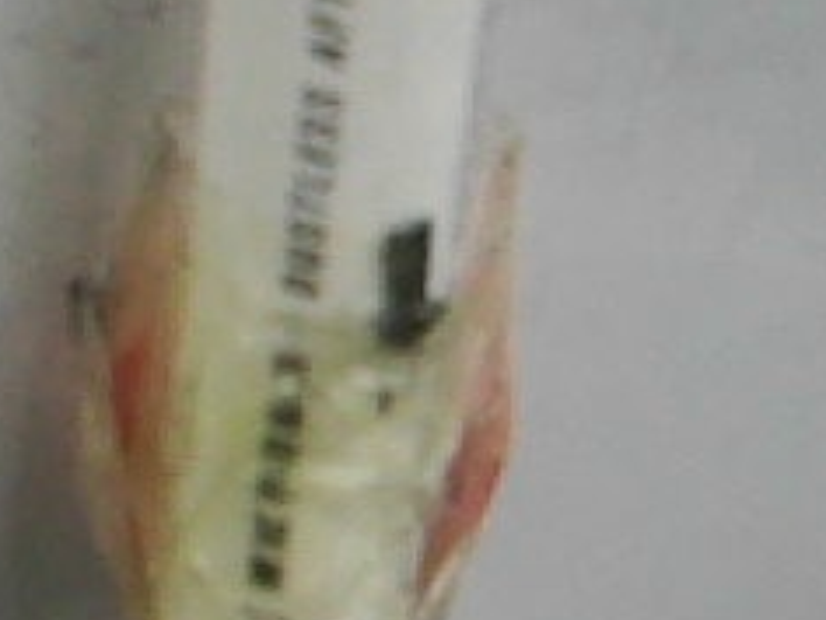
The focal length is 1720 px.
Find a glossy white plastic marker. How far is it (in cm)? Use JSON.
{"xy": [299, 429], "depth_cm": 9.0}
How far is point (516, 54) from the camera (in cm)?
11.1
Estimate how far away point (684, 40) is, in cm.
11.5
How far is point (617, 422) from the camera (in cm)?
13.4
